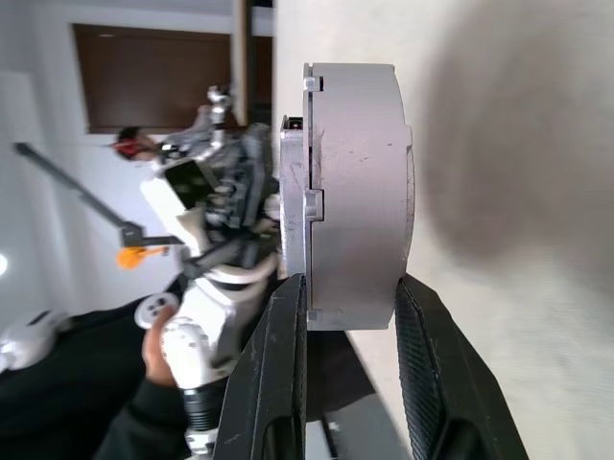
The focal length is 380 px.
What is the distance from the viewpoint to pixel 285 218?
0.324 ft

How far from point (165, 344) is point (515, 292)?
0.995ft

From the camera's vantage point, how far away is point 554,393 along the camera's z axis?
126mm

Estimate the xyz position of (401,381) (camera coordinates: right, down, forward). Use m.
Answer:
(0.022, 0.034, 0.084)

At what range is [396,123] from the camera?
0.299 feet

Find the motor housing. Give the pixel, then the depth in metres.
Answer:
(369,193), 0.088 metres

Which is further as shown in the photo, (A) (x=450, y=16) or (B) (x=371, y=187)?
(A) (x=450, y=16)

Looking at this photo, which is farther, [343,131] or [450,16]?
[450,16]

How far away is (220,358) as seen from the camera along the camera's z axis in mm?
344

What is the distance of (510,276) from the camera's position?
14.0cm

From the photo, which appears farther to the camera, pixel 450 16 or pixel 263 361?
pixel 450 16

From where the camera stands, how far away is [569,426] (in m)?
0.121

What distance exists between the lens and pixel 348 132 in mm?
90

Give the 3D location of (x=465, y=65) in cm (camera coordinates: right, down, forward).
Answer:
(6.9, -7.0, 16.1)

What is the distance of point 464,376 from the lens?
2.64 inches

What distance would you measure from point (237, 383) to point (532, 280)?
111 millimetres

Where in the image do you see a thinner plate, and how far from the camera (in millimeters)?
[293,206], 96 millimeters

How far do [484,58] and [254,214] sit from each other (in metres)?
0.173

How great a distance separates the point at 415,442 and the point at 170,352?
0.313 metres
